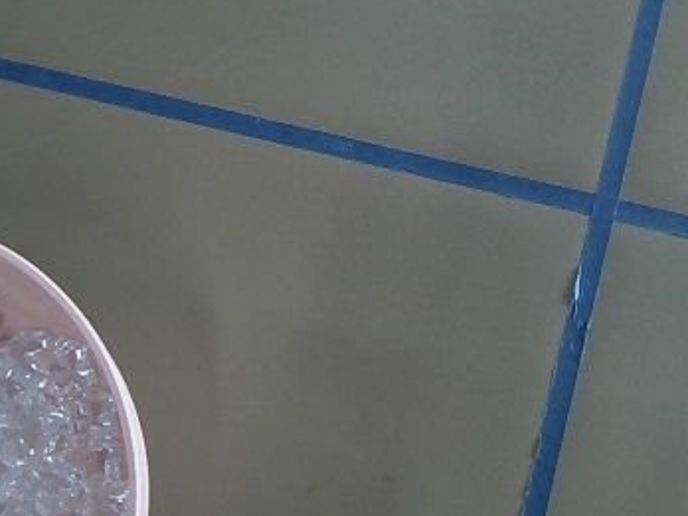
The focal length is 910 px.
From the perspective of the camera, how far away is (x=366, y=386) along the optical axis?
1.294ft

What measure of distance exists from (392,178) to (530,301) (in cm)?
8.3

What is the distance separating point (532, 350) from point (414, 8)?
170 millimetres

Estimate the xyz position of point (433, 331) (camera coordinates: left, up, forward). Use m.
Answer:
(-0.039, -0.032, 0.398)

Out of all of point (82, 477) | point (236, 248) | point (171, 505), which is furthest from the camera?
point (236, 248)

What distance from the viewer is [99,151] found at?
43.1cm

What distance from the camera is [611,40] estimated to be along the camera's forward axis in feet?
1.394

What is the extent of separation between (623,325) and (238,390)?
17.0cm

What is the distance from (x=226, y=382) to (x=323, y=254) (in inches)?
2.81

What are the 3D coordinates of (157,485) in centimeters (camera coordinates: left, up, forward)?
(8.0, -9.8, 39.0)

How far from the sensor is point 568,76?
422 millimetres

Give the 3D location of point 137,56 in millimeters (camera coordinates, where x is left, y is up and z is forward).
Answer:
(97, 95, 442)

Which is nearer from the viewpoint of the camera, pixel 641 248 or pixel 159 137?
pixel 641 248

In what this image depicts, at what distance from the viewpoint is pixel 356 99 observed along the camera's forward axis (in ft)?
1.403

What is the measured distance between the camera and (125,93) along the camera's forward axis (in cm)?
43.7

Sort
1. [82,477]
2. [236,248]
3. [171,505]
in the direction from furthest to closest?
1. [236,248]
2. [171,505]
3. [82,477]

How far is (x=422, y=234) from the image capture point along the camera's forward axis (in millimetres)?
409

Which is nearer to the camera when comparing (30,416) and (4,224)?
(30,416)

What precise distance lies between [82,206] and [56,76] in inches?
2.62

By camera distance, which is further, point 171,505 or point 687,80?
point 687,80

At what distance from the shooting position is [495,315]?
397 millimetres

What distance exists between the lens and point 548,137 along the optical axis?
41.6 centimetres

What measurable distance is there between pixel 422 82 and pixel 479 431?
0.533ft
